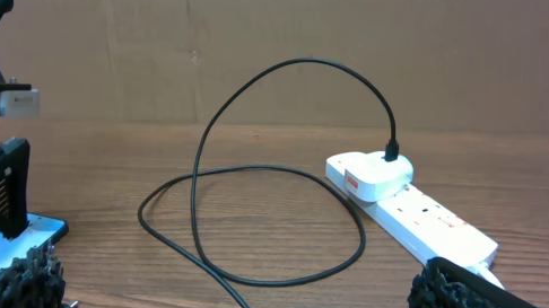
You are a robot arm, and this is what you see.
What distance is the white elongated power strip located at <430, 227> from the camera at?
About 35.3 centimetres.

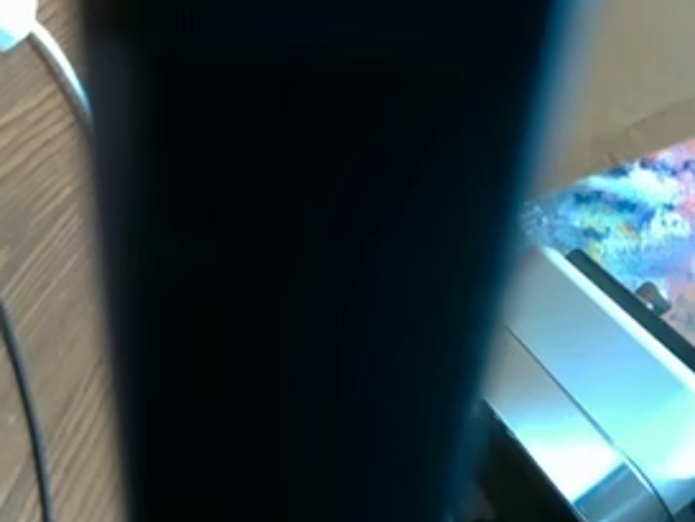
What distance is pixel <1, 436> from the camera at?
About 46.9 centimetres.

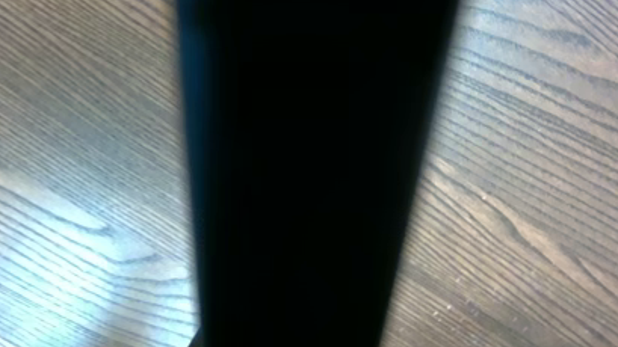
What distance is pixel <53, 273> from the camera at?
About 33.3 centimetres.

